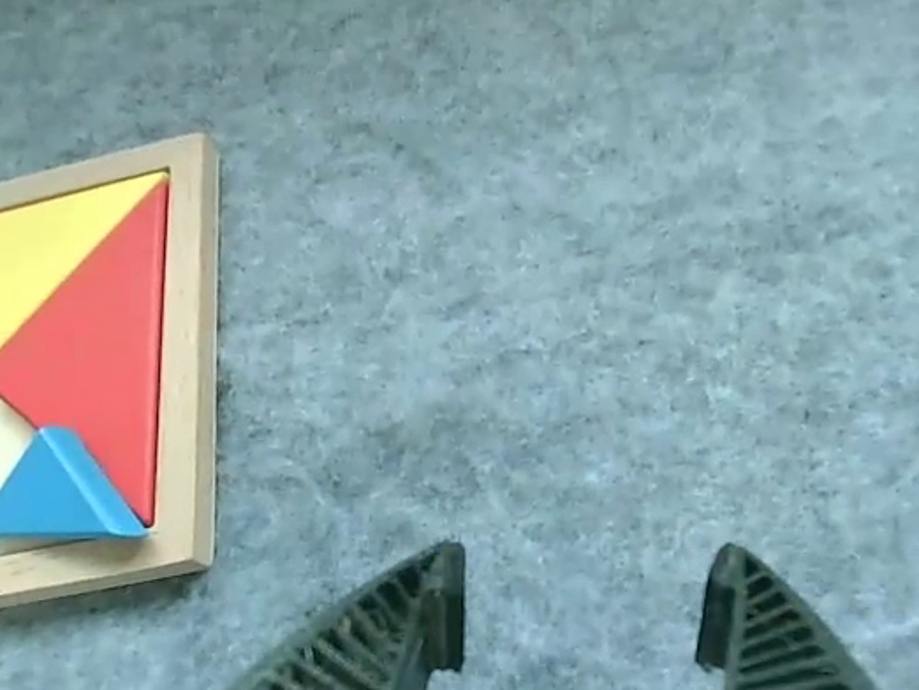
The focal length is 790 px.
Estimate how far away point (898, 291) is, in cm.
16.9
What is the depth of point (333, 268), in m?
0.20
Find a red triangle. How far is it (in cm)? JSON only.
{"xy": [80, 367], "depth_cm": 19.0}
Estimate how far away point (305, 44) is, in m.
0.23
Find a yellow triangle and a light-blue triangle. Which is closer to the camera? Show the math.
Yellow triangle: pixel (0, 261), depth ≈ 20.9 cm
Light-blue triangle: pixel (57, 495), depth ≈ 17.0 cm
Comparison: 17.0 < 20.9
Answer: light-blue triangle
